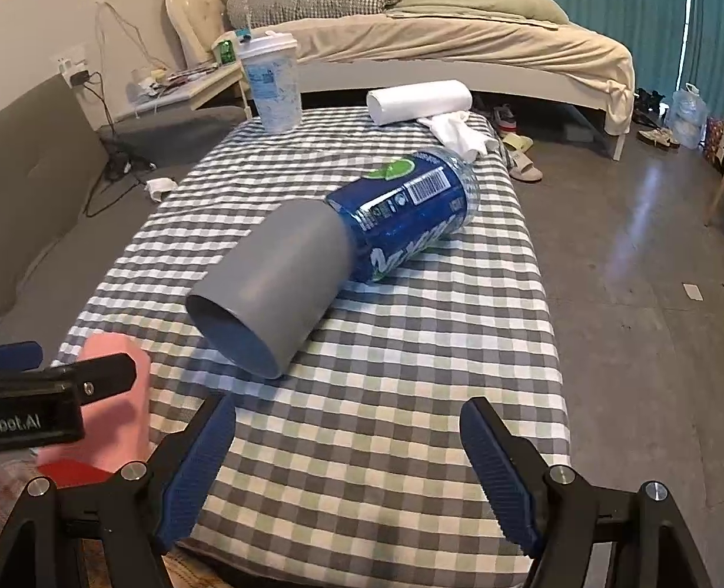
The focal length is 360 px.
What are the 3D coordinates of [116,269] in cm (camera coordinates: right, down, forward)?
(-24.5, -2.6, 30.3)

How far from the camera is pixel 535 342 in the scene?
21.3 centimetres

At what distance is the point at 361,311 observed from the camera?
24.3 centimetres

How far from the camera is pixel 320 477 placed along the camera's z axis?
16.8 cm

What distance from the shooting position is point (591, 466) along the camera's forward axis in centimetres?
59.5

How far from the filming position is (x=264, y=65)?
402 millimetres

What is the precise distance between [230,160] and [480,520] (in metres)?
0.462

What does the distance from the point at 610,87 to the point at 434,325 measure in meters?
1.688

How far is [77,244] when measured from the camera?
727 millimetres

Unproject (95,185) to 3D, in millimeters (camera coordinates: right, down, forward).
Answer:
(-834, -351, 877)

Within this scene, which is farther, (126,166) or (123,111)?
(123,111)

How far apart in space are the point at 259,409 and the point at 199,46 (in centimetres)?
183.6

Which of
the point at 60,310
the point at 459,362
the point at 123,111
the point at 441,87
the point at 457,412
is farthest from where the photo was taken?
the point at 123,111

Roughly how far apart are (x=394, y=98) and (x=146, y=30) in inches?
58.48

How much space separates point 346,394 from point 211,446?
0.395 ft

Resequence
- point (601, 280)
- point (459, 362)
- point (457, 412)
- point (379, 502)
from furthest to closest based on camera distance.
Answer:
1. point (601, 280)
2. point (459, 362)
3. point (457, 412)
4. point (379, 502)

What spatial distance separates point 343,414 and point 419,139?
356 millimetres

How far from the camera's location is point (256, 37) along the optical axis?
387 mm

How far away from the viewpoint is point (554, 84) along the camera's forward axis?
1.220m

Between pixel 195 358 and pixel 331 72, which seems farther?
pixel 331 72

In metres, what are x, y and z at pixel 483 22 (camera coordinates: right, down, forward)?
(0.518, -1.136, 1.139)

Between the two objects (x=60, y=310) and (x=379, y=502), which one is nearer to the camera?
(x=379, y=502)

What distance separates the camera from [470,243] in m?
0.282
